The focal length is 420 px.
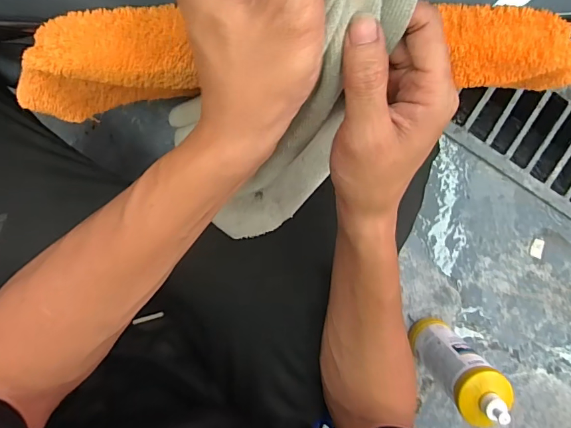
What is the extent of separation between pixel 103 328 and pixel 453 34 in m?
0.30

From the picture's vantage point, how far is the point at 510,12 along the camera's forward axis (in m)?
0.26

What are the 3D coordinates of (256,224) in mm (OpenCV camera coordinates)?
(-27, 9, 404)

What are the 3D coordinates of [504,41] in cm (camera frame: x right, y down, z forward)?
(14.5, -11.4, 26.2)

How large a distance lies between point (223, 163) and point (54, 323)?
0.15 meters

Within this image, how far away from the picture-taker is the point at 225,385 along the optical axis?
43.7cm

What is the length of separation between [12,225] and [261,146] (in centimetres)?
31.6

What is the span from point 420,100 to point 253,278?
9.80 inches

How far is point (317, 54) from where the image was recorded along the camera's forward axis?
0.19 m

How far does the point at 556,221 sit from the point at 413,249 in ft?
0.92

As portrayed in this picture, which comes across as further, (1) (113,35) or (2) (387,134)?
(1) (113,35)

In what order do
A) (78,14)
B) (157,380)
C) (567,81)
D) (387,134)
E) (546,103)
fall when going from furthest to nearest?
(546,103)
(157,380)
(567,81)
(78,14)
(387,134)

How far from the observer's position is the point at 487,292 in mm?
784

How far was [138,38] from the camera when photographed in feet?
0.85

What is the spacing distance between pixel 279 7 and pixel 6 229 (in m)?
0.36

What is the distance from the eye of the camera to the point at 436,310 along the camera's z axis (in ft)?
2.58

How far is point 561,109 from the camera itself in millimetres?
732

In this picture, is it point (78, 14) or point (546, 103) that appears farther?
point (546, 103)

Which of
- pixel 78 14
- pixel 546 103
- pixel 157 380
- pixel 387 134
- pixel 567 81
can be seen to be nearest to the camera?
pixel 387 134

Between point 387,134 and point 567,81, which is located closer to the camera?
point 387,134

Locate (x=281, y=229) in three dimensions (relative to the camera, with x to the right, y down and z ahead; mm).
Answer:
(-3, 14, 406)

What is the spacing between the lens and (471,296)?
0.79 metres

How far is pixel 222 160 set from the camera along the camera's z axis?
214 millimetres
